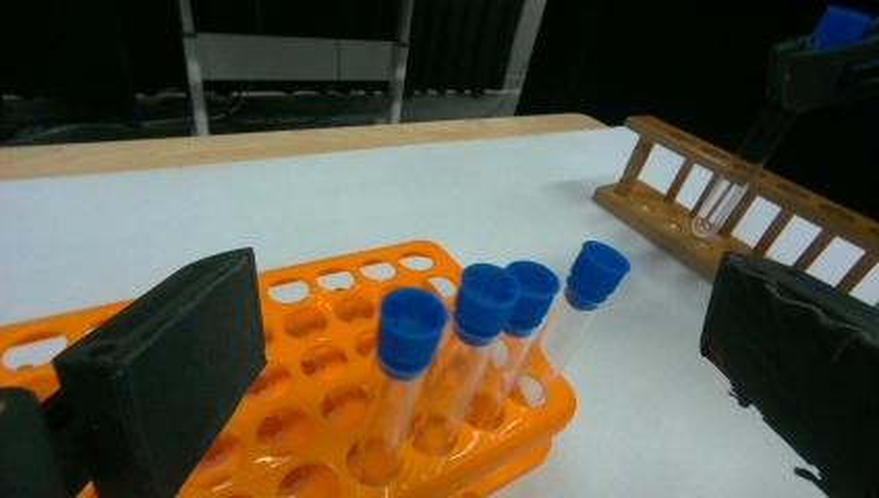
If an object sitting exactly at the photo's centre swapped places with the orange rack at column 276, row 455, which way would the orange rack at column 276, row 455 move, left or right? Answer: right
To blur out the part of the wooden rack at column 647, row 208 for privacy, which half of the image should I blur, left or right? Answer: right
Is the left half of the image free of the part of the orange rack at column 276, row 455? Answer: no
